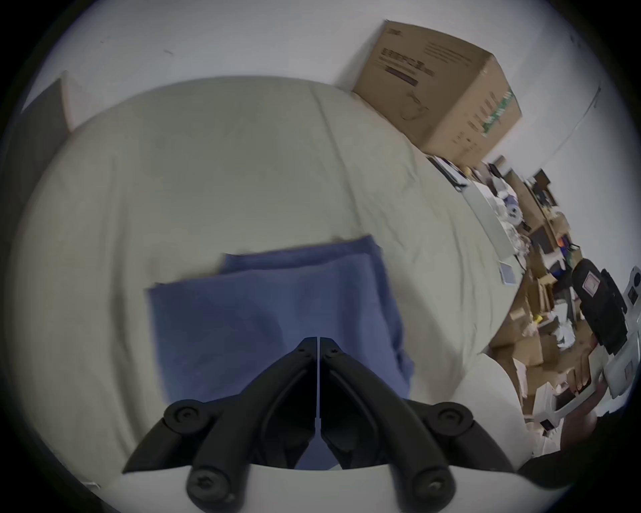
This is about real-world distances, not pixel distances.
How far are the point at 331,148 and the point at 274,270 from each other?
11.28 inches

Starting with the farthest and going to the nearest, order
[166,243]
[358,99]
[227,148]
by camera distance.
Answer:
[358,99] → [227,148] → [166,243]

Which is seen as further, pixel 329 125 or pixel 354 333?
pixel 329 125

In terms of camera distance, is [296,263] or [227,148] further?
[227,148]

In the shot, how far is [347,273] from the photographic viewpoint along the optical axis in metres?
0.207

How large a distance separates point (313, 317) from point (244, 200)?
16.6 cm

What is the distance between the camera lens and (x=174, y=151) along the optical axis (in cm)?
22.8

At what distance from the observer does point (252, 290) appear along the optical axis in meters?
0.165

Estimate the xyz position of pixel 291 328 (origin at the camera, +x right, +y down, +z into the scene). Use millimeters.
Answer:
(-27, 66, 167)

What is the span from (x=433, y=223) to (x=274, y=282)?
33.3cm

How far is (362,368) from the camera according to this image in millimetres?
70

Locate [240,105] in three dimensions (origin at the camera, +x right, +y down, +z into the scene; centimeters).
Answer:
(-20.6, -39.1, 35.5)

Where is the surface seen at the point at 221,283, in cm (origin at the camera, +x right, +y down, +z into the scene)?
(-9.1, 2.4, 15.8)

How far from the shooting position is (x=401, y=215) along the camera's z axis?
0.309 metres

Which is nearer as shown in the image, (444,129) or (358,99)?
(444,129)

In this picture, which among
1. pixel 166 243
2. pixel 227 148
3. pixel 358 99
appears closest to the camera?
pixel 166 243

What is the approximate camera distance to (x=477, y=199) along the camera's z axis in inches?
18.42

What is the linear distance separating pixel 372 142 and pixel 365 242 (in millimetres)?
339

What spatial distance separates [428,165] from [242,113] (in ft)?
1.797

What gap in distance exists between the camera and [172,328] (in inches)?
5.04

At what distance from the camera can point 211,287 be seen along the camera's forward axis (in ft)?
0.503

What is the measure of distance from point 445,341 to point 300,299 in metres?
0.226

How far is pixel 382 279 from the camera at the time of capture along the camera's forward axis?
224mm
